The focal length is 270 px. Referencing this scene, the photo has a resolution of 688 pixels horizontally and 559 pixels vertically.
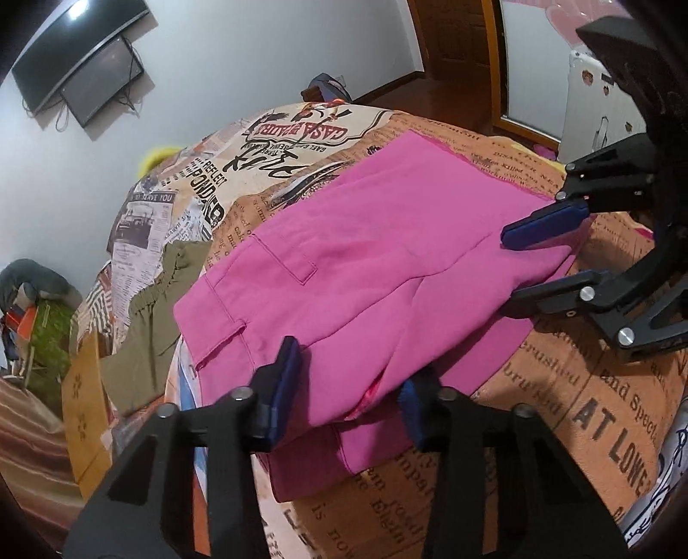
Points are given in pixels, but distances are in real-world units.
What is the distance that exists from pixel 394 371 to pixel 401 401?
13 mm

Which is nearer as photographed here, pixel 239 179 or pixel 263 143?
pixel 239 179

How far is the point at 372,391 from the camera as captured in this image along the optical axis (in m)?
0.102

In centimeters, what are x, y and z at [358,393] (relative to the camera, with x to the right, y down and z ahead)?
(0.6, 4.8, 10.1)

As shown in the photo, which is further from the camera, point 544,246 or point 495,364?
point 544,246

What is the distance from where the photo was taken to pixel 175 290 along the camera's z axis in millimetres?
369

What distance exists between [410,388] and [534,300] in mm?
75

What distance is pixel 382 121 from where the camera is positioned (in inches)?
15.31

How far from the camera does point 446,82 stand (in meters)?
1.639

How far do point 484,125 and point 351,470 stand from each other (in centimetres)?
163.7

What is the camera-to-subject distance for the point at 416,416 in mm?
73

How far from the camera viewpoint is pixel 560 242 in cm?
13.0

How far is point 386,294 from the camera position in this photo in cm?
14.1

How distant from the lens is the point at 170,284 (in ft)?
1.247

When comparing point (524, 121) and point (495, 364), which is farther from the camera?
point (524, 121)

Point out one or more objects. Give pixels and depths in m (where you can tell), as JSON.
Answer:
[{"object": "dark screen", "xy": [86, 69]}, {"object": "olive-green garment", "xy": [146, 327], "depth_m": 0.336}, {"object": "newspaper-print cover", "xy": [581, 387]}]

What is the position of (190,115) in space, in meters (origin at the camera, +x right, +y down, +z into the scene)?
(-0.810, -0.842, 1.017)

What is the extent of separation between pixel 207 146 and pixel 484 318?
708 mm
